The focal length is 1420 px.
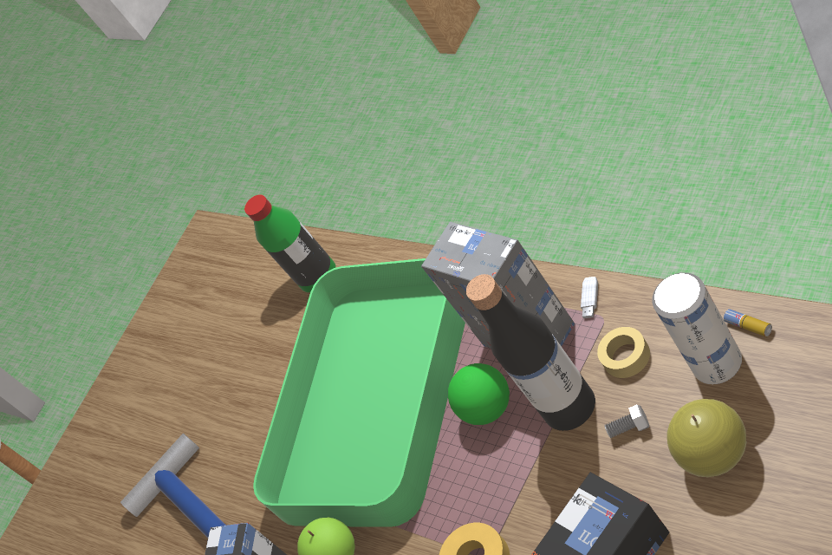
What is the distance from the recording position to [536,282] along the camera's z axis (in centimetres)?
150.7

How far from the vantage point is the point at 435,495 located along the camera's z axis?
1535mm

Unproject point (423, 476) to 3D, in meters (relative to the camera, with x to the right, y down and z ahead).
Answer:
(0.008, 0.215, 1.541)

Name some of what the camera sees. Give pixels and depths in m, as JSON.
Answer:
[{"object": "box", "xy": [506, 267], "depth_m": 1.462}]

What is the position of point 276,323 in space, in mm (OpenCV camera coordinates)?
(-175, 57, 1797)

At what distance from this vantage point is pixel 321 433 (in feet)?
5.427

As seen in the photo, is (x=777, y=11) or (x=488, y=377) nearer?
(x=488, y=377)

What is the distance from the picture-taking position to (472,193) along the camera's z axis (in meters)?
2.885

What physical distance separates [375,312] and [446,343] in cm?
14.5

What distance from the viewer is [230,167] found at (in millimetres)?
3289

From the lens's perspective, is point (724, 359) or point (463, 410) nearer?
point (724, 359)

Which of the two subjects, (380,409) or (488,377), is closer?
(488,377)

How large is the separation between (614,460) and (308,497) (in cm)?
36.3

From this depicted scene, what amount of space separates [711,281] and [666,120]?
1.337 feet

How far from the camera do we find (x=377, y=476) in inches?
62.26

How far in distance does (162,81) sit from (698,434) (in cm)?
252.2

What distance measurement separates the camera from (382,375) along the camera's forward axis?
5.455ft

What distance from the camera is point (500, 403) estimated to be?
4.987ft
